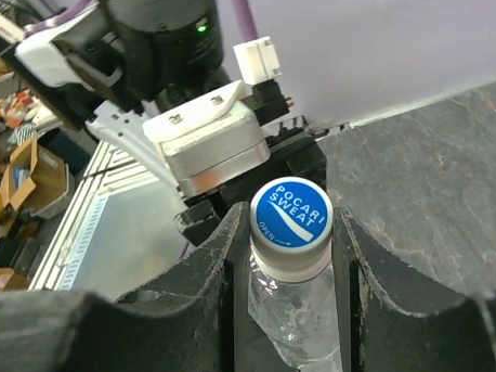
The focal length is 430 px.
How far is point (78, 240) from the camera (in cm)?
88.2
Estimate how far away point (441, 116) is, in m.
0.691
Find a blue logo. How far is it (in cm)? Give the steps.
Position in the image: (291, 209)
Edges: (261, 231), (323, 197)
Apparent size = √((323 - 261)² + (231 - 197)²) = 71 px
True size ≈ 2.4 cm
Depth = focal length × true size / apparent size = 430 × 2.4 / 71 = 14.5 cm
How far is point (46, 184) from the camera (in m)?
2.428
